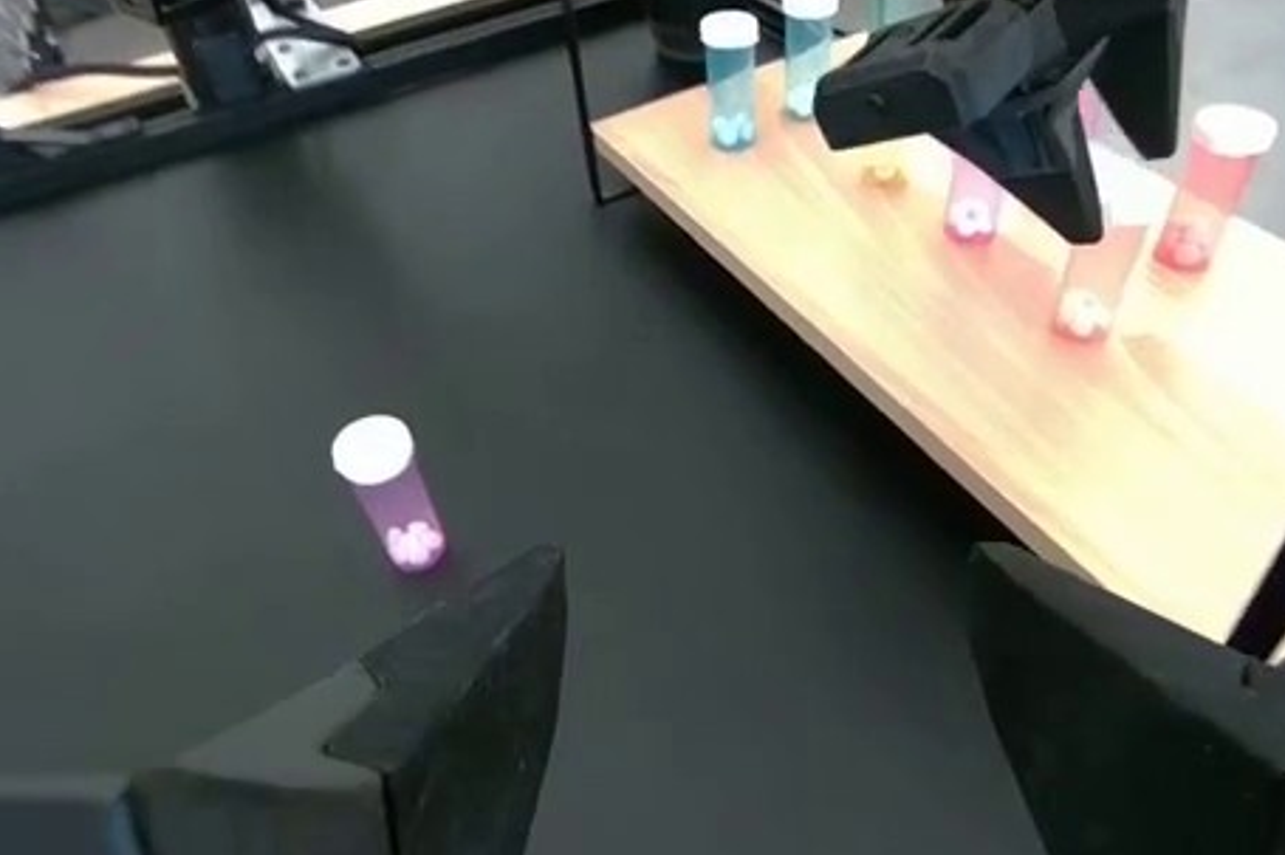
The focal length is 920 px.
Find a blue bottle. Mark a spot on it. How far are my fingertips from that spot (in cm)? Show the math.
Where the fingertips would meet: pixel (765, 576), depth: about 10.9 cm
Blue bottle: pixel (732, 26), depth: about 43.0 cm
Ahead = object depth - fingertip depth = 43.0 - 10.9 = 32.1 cm
Right of the fingertips: about 1.6 cm
Down from the fingertips: about -20.5 cm
Total distance = sqrt(ahead^2 + right^2 + down^2) = sqrt(32.1^2 + 1.6^2 + (-20.5)^2) = 38.1 cm
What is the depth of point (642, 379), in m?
0.417
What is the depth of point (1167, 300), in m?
0.360
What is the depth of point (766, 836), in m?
0.274
